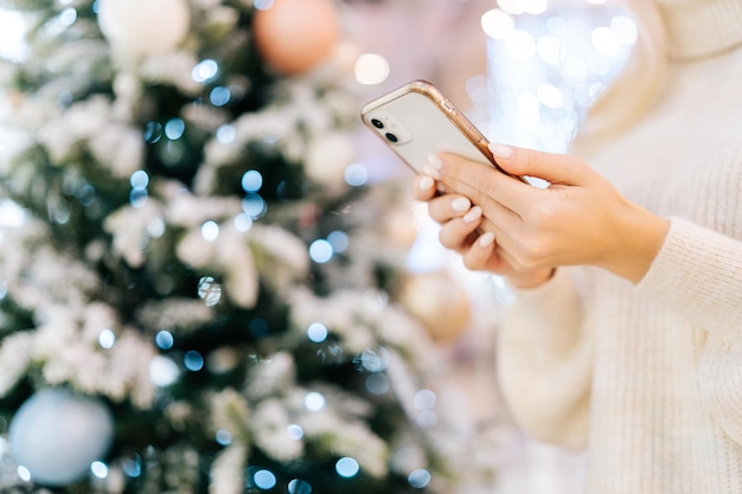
The white bauble seen at (59, 435) is roughly 0.087 m across.
The white bauble seen at (59, 435) is at a depth of 0.802 m.
End to end, the dual camera module seen at (389, 127) spans about 0.033 m.
Looking through the camera, the dual camera module seen at (389, 127) is about 0.674 m away.
